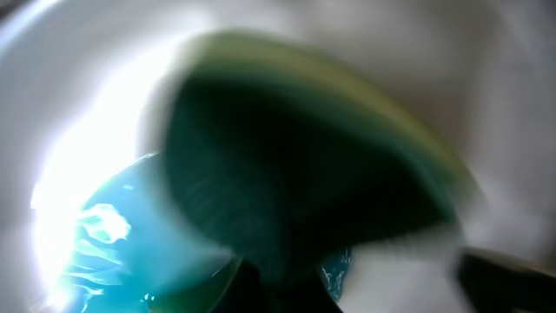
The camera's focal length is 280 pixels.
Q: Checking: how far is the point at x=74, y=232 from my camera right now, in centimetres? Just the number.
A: 8.4
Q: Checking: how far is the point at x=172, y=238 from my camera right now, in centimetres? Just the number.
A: 9.1
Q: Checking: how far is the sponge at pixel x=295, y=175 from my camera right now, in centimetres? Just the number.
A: 8.8
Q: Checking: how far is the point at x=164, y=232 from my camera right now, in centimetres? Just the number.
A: 9.0
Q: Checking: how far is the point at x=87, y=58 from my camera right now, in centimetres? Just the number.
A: 6.8
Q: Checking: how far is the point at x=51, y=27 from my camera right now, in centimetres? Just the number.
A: 6.4
